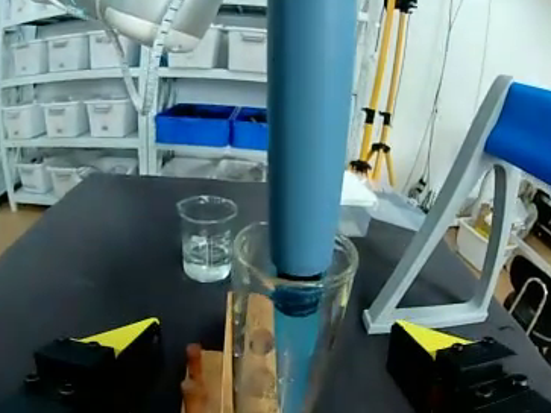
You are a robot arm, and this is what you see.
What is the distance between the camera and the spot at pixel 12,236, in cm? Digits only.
154.3
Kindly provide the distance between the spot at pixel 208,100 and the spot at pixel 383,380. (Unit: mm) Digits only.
2171
